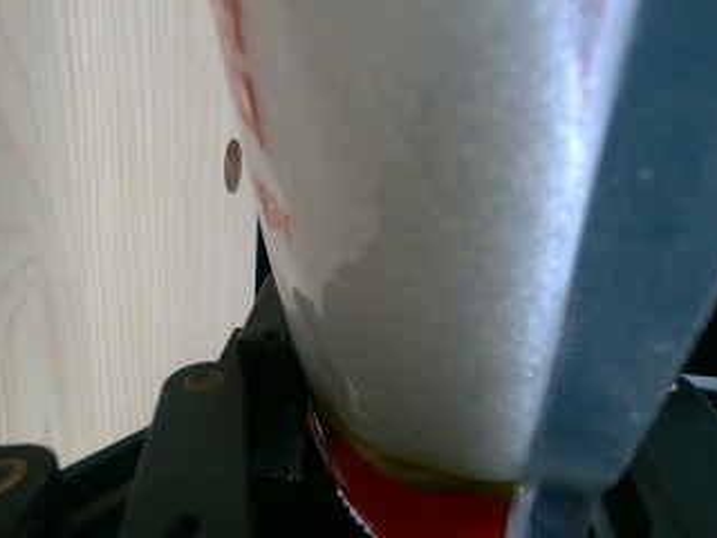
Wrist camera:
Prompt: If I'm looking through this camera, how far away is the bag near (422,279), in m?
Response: 0.052 m

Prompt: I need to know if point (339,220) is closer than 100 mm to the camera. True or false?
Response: true

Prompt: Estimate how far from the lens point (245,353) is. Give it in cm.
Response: 7.8 cm

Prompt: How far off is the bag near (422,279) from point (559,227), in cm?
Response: 1.4 cm

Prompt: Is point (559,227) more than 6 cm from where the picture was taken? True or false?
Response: false

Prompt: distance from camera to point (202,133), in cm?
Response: 37.1 cm

